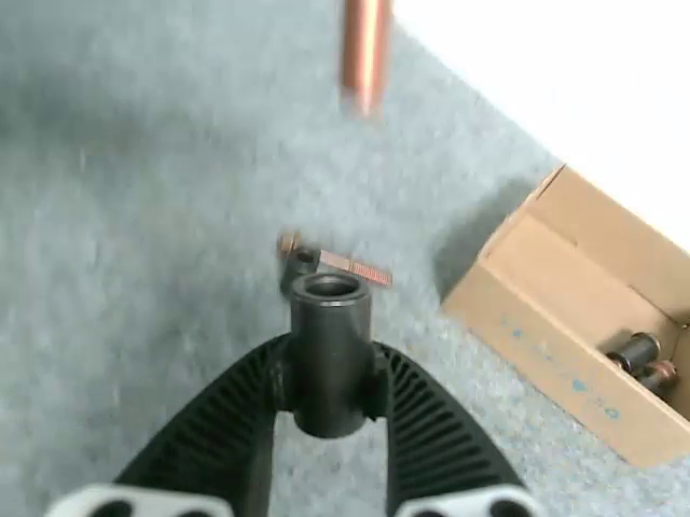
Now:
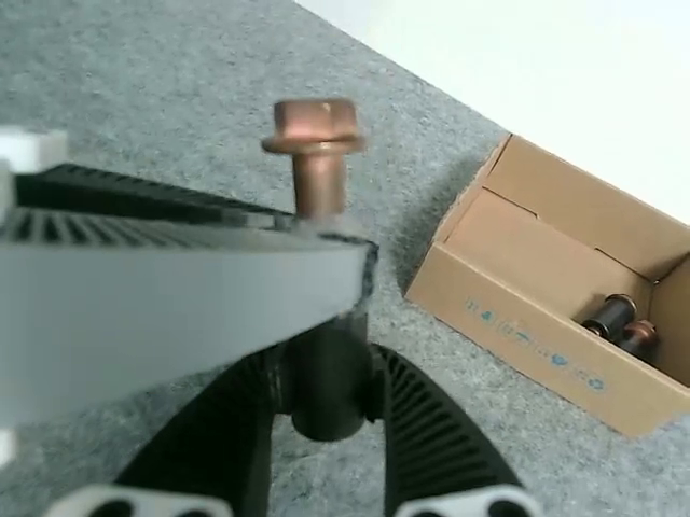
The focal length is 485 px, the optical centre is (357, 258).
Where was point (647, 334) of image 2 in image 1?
[667, 374]
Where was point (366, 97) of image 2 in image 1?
[427, 106]
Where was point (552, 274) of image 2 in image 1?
[584, 303]
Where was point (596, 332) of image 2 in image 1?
[619, 364]
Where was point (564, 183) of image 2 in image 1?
[609, 218]
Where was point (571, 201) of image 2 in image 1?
[614, 237]
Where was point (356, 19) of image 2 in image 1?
[427, 30]
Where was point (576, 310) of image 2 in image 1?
[602, 341]
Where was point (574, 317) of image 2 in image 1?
[599, 347]
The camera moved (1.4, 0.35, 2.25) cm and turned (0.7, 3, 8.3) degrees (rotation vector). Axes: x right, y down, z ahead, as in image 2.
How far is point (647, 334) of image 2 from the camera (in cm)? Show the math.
Same point in image 1: (667, 374)
Lens distortion: small
With the camera's turn undone = (667, 374) rotated by (-0.7, -3, -8.3) degrees = (646, 334)
Shift in x = 646 - 647 = -1 px, too small to triangulate
Depth by eye ≈ 30.5 cm
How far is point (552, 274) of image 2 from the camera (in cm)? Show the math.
Same point in image 1: (584, 303)
Lens distortion: small
With the camera's turn undone = (584, 303) rotated by (-0.7, -3, -8.3) degrees = (558, 277)
Shift in x = 558 - 552 = 6 px, too small to triangulate
Depth by eye ≈ 34.6 cm
